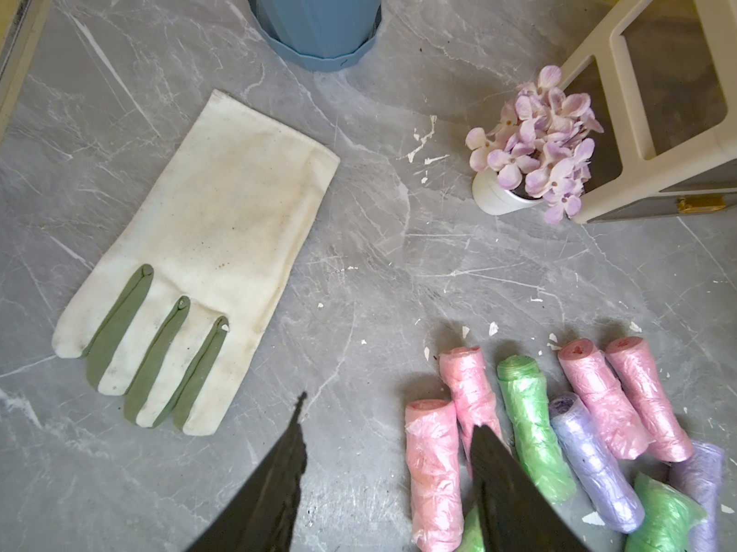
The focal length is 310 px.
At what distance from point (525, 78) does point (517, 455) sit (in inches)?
15.03

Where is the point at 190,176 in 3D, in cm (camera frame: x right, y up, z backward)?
(-15.4, 8.1, -27.6)

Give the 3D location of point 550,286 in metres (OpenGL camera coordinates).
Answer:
(0.190, -0.010, -0.313)

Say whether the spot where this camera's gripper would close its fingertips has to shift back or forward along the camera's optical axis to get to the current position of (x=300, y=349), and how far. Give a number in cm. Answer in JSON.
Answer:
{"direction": "forward", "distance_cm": 17.8}

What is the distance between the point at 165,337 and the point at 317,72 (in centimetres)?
27.1

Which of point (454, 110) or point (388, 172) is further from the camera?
point (454, 110)

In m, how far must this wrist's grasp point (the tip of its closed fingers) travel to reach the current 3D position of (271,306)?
0.195

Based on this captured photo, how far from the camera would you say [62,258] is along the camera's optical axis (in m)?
0.262

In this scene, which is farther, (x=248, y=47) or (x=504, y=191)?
(x=248, y=47)

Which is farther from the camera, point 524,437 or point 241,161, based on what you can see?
point 241,161

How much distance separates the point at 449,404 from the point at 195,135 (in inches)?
12.33

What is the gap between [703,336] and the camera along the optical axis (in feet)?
1.075

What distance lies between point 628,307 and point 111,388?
48.1 centimetres

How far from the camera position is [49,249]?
10.30 inches

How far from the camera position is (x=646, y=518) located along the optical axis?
0.266 m

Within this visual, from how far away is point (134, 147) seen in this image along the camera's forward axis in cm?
28.1

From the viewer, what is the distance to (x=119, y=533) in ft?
0.789

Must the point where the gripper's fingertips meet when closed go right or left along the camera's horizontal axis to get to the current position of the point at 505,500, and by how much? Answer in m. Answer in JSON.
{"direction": "right", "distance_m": 0.026}

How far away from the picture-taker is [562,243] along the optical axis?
0.323 m

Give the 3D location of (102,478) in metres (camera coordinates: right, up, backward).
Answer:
(-0.196, -0.140, -0.244)

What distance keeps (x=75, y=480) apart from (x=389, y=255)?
28.9 cm

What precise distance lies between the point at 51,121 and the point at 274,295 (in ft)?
0.773

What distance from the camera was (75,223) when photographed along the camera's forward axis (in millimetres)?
266

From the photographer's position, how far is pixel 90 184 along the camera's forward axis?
272 mm

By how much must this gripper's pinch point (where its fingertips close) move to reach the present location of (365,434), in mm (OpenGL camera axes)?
(-7, -80, -174)
